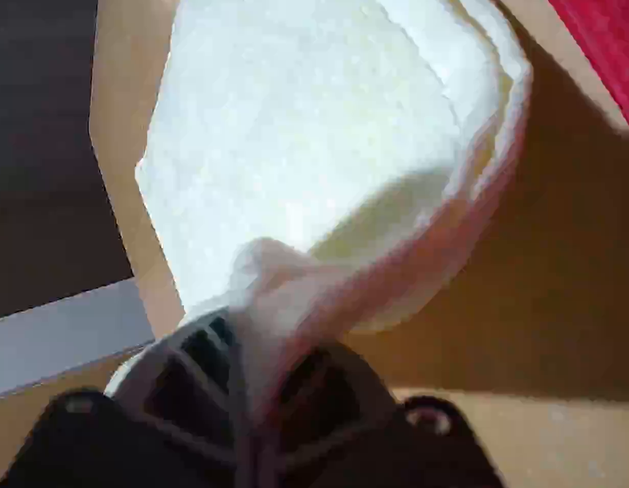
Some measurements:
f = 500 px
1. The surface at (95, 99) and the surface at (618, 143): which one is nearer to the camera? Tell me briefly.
Closer: the surface at (618, 143)
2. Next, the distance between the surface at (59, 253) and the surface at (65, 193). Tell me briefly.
Just about 27.2 centimetres.
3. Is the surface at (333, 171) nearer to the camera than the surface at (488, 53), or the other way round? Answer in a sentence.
The surface at (488, 53) is closer to the camera.
